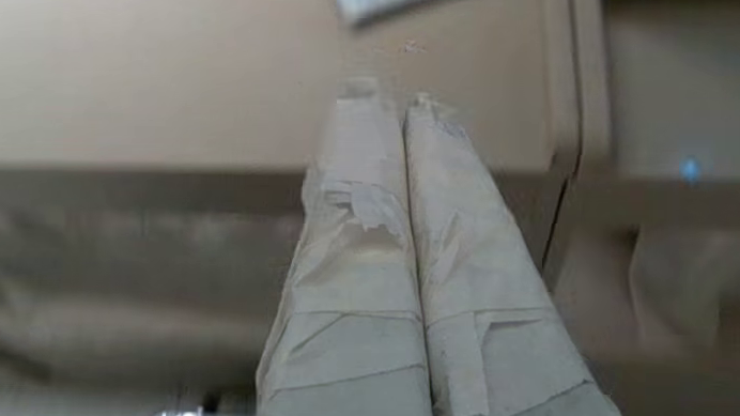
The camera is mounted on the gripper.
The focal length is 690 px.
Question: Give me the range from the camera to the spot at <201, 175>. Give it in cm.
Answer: The spot at <201, 175> sits about 43cm away.

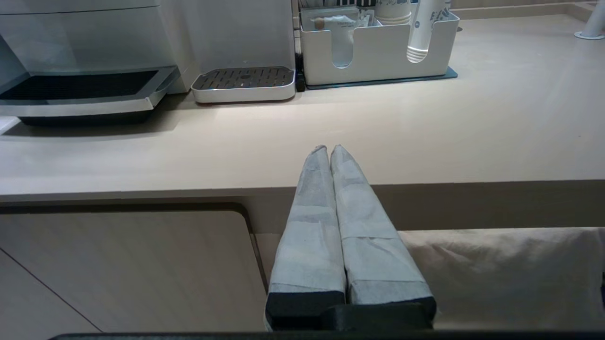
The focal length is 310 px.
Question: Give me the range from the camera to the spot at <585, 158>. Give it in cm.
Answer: The spot at <585, 158> sits about 39cm away.

